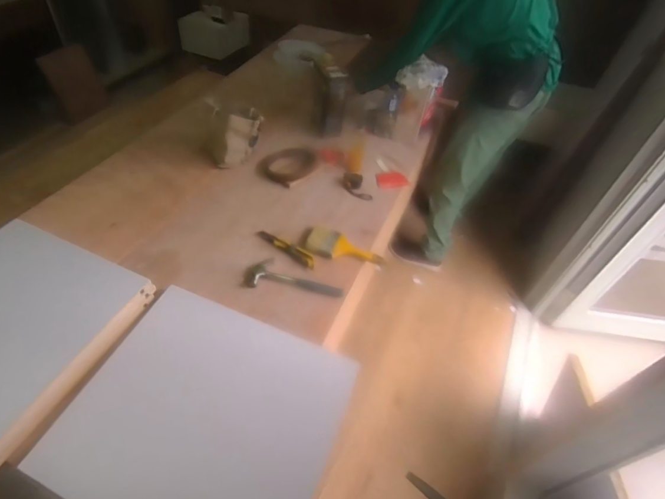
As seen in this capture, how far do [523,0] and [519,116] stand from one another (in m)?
0.33

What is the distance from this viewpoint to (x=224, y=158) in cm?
133.1

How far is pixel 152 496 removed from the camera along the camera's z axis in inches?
27.27

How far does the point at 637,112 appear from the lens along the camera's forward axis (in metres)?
1.39

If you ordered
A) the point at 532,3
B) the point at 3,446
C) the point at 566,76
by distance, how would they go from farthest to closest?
the point at 566,76 → the point at 532,3 → the point at 3,446

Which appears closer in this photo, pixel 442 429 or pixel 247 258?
pixel 247 258

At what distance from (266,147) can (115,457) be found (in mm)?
1049

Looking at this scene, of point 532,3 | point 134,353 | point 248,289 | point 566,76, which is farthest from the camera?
point 566,76

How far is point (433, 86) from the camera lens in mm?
1347

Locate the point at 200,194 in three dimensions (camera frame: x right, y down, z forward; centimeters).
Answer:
(-41.7, -17.2, 119.3)

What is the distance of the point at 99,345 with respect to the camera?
2.666 feet

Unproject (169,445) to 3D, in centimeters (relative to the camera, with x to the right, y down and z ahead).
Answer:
(-32.8, 39.2, 75.7)

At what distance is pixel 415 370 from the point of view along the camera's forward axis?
1475 millimetres

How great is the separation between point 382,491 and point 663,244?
50.34 inches

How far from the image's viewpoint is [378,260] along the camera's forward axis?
1.11m

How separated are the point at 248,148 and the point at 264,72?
55.0 centimetres

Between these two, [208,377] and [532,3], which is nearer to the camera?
[208,377]

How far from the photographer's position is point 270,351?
2.837ft

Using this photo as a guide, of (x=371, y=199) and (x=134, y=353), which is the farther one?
(x=371, y=199)

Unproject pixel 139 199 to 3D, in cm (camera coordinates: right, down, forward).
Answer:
(-59.1, -15.3, 114.1)

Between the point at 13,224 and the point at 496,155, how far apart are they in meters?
1.55

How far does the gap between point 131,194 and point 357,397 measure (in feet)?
3.31

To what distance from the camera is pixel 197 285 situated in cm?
97.3
